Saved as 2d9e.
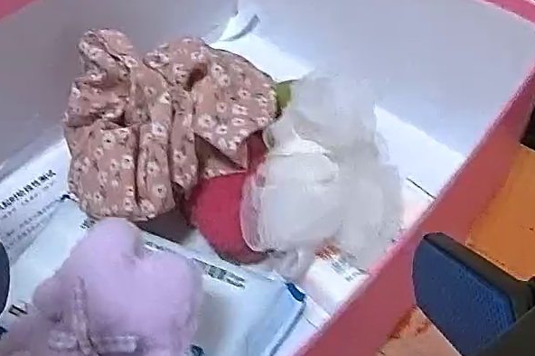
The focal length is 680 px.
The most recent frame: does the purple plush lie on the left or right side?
Left
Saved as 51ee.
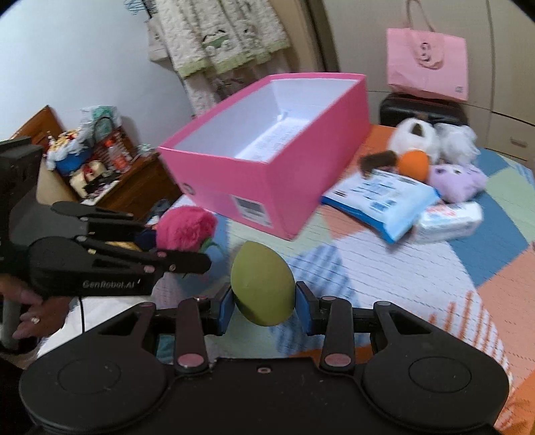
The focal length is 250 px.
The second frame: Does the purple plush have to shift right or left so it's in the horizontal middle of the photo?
Left
